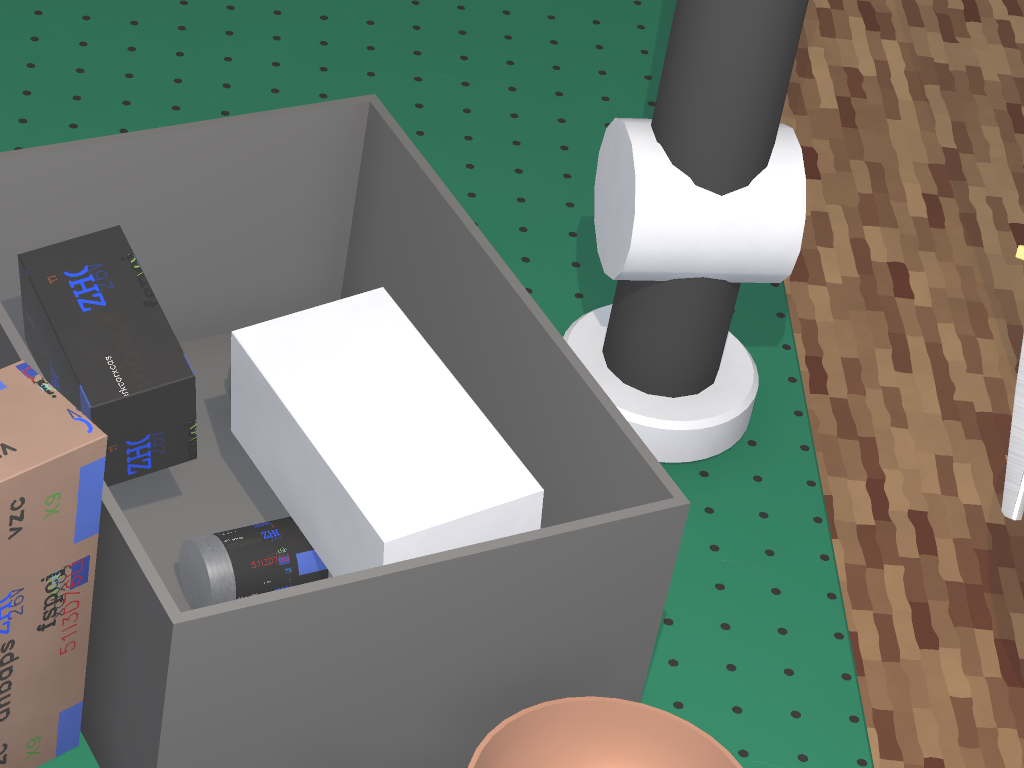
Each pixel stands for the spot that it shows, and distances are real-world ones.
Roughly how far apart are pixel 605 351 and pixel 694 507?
12.0 centimetres

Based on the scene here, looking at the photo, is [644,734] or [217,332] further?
[217,332]

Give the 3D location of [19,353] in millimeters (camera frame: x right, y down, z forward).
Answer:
(-267, -17, 1649)

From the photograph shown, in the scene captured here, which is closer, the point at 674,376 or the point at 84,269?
the point at 84,269

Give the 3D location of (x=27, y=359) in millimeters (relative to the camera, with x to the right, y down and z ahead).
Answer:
(-262, -13, 1646)

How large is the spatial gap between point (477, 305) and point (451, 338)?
0.155ft

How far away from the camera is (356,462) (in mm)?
1684

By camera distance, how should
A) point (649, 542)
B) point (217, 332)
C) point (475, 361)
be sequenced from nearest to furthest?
point (649, 542)
point (475, 361)
point (217, 332)

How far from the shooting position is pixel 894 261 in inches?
138.79

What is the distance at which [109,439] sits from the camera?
1.71 meters

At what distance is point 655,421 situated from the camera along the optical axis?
1.91m

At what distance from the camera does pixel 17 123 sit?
2.11m

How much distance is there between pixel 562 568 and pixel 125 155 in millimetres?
405

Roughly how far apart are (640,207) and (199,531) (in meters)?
0.33

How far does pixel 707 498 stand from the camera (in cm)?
190.9

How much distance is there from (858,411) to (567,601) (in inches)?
66.60

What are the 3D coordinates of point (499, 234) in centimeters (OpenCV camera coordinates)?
(-0.9, -10.3, 209.3)

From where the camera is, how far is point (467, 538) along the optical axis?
1671 millimetres

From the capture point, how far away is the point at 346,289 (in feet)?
6.48

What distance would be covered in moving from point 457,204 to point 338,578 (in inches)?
13.54

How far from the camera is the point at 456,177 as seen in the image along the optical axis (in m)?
2.14

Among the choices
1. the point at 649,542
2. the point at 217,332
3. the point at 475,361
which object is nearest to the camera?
the point at 649,542

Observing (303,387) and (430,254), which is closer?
(303,387)
